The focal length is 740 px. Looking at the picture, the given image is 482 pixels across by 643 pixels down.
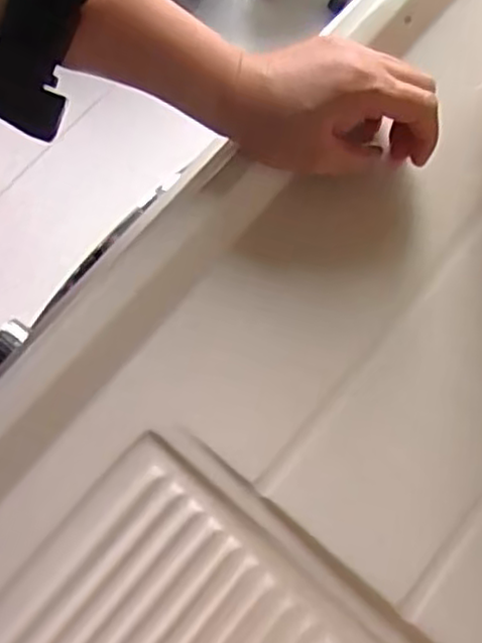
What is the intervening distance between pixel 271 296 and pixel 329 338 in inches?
1.64

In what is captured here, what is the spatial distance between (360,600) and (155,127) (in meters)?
1.11

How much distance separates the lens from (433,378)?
0.44m

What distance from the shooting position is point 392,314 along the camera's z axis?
0.44 meters

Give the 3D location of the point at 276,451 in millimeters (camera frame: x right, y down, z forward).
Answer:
(20, 72, 426)

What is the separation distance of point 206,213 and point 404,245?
4.76 inches

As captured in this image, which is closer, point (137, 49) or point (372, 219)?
point (137, 49)

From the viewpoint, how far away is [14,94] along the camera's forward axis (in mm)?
400

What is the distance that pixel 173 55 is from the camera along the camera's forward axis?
1.322ft

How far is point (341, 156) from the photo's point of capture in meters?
0.44

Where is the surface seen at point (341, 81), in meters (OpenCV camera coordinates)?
(0.057, -0.137, 0.408)

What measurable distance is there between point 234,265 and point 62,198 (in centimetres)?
104.8

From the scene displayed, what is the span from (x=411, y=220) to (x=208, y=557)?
226 millimetres

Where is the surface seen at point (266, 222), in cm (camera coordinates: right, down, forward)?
(1.6, -6.1, 44.1)

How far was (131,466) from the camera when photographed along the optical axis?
421 mm

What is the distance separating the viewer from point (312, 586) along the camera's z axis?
41.6 cm

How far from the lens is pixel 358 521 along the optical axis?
425mm

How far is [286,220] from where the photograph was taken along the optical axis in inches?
17.37

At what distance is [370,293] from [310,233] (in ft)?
0.17

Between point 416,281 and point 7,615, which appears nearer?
point 7,615
